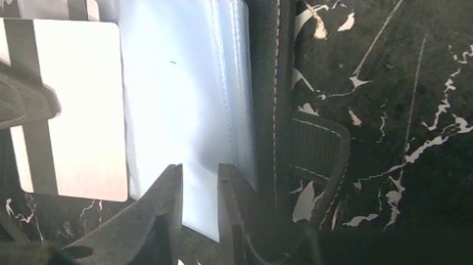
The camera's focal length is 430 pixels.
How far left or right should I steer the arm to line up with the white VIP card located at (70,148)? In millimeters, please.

Just about 60 millimeters left.

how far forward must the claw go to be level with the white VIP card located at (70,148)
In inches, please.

About 1.4 inches.

